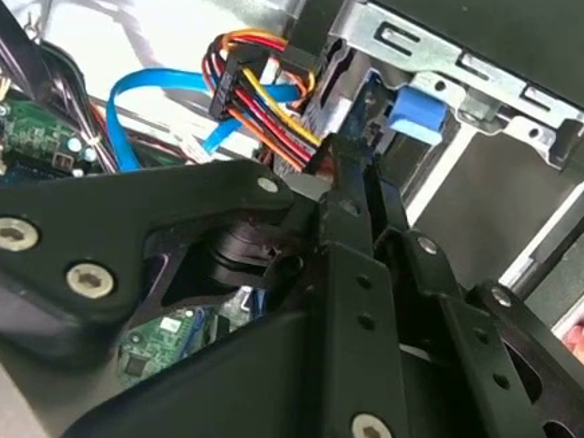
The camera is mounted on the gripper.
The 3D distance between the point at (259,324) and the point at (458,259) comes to nineteen centimetres.
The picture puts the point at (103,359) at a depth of seven centimetres.
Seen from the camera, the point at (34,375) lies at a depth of seven centimetres.
